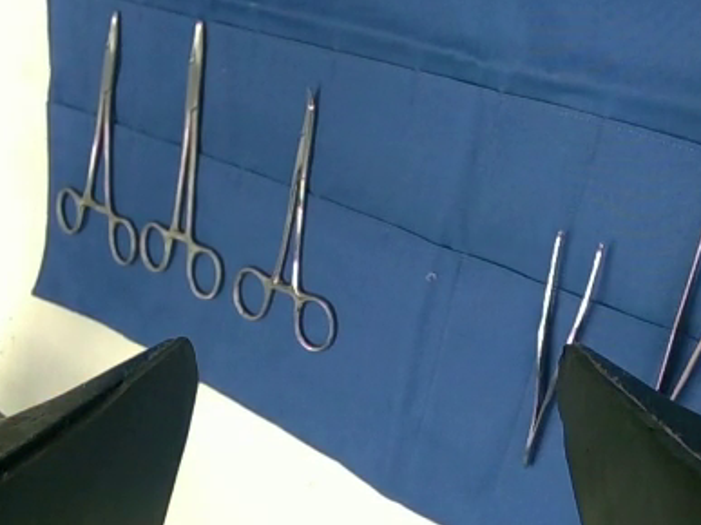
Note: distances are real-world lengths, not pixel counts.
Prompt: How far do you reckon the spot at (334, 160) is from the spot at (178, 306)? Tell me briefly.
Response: About 0.144 m, straight-line.

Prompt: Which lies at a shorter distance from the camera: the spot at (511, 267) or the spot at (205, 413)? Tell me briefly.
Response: It looks like the spot at (511, 267) is nearer.

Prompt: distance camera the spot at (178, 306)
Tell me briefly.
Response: I'd say 0.411 m.

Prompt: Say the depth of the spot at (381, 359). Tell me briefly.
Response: Depth: 0.331 m.

